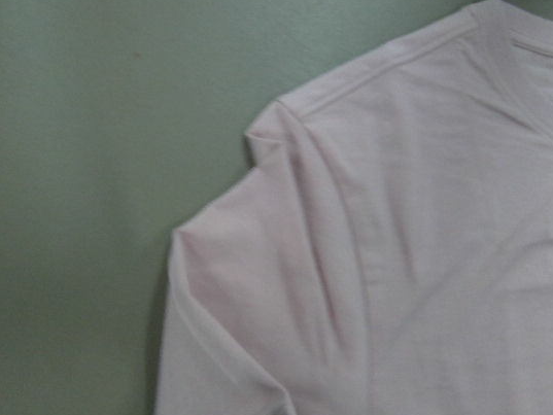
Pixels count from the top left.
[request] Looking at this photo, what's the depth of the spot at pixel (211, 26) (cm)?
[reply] About 23.4cm from the camera.
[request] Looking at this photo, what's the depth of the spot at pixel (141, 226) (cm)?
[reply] About 20.7cm from the camera.
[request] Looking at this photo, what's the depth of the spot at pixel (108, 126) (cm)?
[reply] About 21.2cm from the camera.
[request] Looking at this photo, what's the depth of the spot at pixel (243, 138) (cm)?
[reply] About 22.6cm from the camera.
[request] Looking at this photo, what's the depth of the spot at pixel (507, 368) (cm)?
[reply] About 23.4cm from the camera.
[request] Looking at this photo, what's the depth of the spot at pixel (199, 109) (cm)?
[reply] About 22.4cm from the camera.
